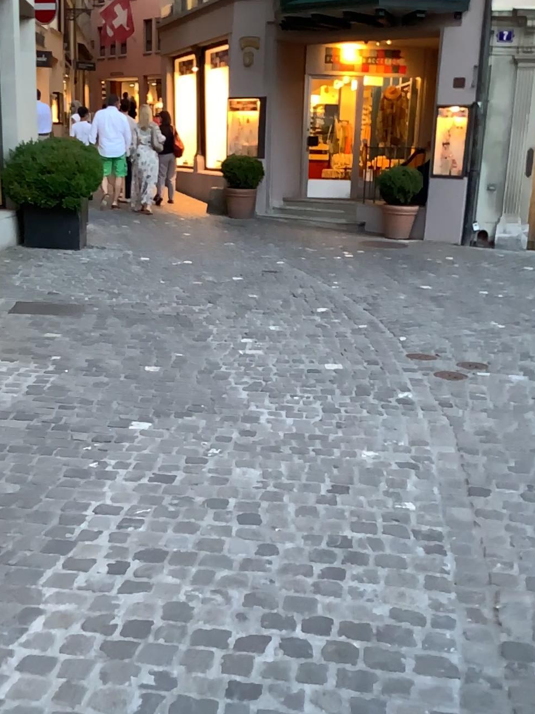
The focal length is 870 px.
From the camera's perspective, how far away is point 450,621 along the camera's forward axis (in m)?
2.43

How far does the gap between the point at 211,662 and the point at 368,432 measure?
2007 millimetres

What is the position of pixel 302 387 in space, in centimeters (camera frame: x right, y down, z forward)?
(19, 17, 472)

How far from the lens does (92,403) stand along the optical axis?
13.9 ft

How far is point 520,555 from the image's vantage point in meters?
2.85

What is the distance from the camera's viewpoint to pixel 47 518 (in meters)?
2.94

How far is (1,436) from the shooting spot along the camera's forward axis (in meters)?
3.69

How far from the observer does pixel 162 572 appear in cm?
263

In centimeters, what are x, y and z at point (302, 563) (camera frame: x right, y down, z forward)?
(11, 65, 272)

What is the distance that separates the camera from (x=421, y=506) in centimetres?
323

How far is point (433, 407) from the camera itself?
4.49m

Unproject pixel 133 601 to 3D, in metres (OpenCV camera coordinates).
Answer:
(-0.38, 0.69, 2.45)

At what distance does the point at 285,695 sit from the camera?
2.06m
